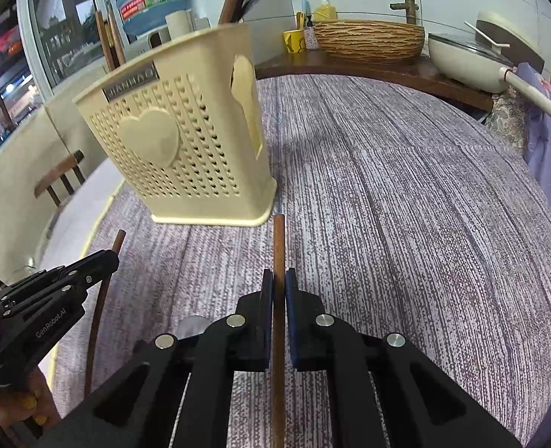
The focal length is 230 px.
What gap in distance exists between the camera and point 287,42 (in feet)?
2.380

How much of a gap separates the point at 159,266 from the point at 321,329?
16.8 centimetres

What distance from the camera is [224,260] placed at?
18.2cm

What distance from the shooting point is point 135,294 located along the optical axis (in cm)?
17.2

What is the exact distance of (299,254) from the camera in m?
0.174

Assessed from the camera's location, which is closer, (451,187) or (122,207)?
(451,187)

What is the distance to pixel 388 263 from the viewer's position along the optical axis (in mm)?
153

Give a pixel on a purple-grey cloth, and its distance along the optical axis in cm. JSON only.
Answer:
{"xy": [410, 200], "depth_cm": 18.5}

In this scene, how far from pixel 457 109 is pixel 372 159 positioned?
0.282 meters

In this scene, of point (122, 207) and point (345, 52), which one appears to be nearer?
point (122, 207)

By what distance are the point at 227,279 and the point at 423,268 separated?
0.148 m

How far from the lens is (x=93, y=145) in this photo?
2.262ft

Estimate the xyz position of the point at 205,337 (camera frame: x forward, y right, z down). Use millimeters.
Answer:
(66, -22, 37)

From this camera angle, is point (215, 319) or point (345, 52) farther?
point (345, 52)

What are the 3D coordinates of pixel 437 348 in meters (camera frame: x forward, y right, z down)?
(0.105, 0.103, 0.081)

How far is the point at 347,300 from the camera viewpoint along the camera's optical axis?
0.470 ft

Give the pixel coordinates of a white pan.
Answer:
(465, 61)

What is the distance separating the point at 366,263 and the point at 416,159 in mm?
151

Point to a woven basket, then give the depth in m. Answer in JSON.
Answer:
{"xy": [367, 38], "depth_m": 0.435}

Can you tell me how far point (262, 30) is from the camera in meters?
0.654
